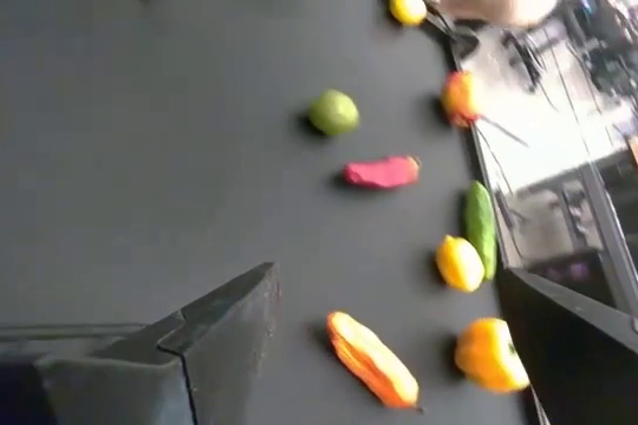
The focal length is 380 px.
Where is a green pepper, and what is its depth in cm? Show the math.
Position in the image: (480, 210)
Endpoints: (466, 230), (496, 229)
Size in pixels = sqrt((496 - 466)^2 + (230 - 229)^2) = 30 px
True size ≈ 4.4 cm
Depth = focal length * true size / size in pixels = 380 * 4.4 / 30 = 55.7 cm
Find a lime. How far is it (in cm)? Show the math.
Position in the image: (332, 113)
Endpoints: (318, 98), (350, 130)
Size in pixels = sqrt((350 - 318)^2 + (130 - 98)^2) = 45 px
True size ≈ 5.0 cm
Depth = focal length * true size / size in pixels = 380 * 5.0 / 45 = 42.2 cm
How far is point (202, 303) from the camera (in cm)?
7.7
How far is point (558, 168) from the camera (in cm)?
378.4
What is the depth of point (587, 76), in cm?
407.1
